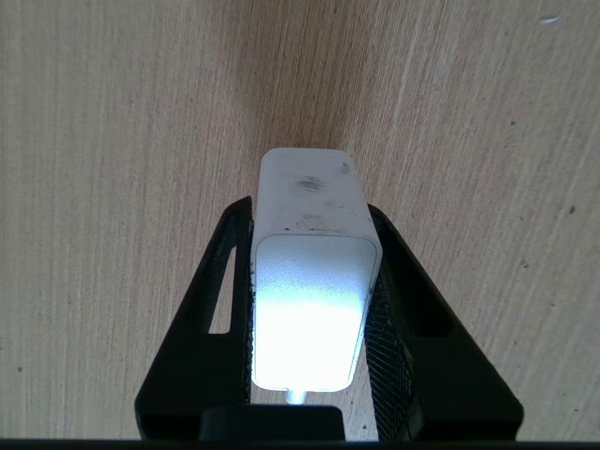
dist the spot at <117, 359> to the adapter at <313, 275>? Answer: 130mm.
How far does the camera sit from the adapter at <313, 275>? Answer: 96mm.
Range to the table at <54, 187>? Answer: 158mm.
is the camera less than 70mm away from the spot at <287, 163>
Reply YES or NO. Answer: NO.
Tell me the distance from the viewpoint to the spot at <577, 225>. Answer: 159mm.
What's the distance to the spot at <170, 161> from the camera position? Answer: 154mm.
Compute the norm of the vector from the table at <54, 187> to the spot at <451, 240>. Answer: 160mm.
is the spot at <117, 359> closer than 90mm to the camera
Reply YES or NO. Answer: NO.
